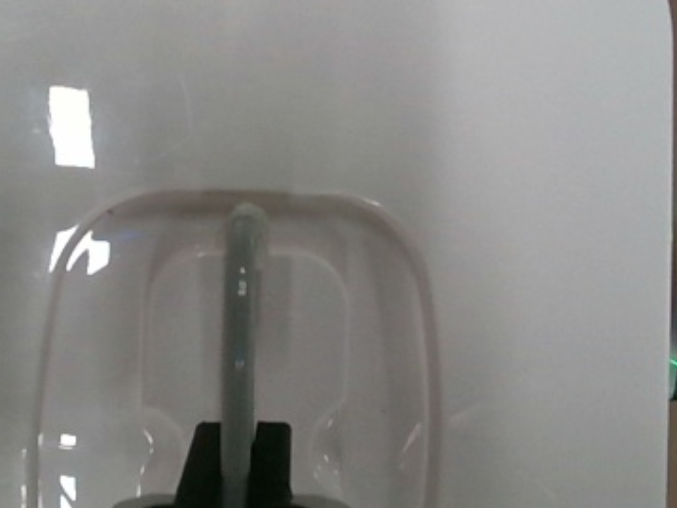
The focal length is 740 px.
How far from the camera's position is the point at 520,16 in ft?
0.627

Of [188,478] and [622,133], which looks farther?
[622,133]

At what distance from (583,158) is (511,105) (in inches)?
0.93

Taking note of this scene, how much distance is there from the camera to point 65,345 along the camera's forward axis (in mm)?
189

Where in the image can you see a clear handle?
(243, 296)

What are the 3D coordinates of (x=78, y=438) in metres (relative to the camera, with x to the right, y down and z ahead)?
(-0.068, 0.048, 0.191)

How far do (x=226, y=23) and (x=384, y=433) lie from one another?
11.8cm

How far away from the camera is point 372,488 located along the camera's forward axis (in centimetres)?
20.7

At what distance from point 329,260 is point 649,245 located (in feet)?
0.277

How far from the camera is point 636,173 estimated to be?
0.197 meters

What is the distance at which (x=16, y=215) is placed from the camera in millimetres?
181

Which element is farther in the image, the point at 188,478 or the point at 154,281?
the point at 154,281

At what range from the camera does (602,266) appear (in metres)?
0.201

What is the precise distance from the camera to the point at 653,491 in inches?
7.97

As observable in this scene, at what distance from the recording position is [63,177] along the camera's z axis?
0.600 ft

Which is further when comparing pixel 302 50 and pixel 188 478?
pixel 302 50

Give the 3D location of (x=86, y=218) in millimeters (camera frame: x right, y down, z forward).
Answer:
(-66, -9, 187)

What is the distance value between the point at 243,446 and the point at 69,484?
0.065 metres
